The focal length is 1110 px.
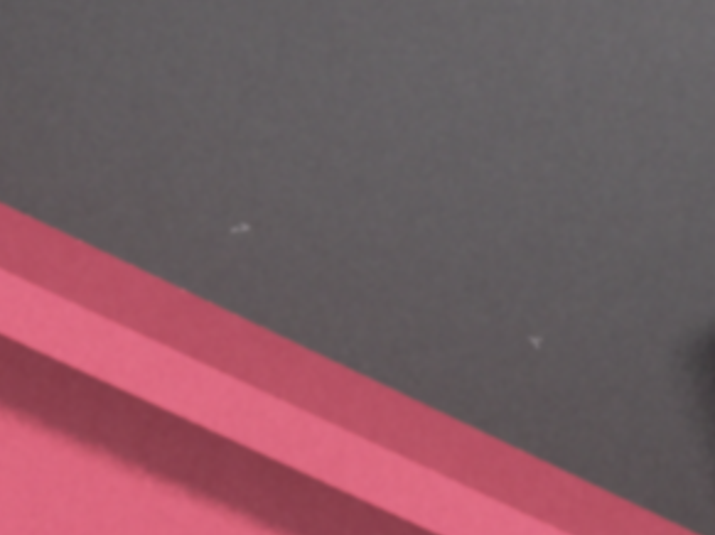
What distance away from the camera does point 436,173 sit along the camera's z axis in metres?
0.133

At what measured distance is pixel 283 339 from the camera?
135 mm

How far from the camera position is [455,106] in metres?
0.132

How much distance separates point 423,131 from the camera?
0.433 ft

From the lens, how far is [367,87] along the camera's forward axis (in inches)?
5.10

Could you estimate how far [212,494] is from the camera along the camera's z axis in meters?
0.137

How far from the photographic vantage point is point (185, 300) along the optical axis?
0.129m

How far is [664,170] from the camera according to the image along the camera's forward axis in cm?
13.7
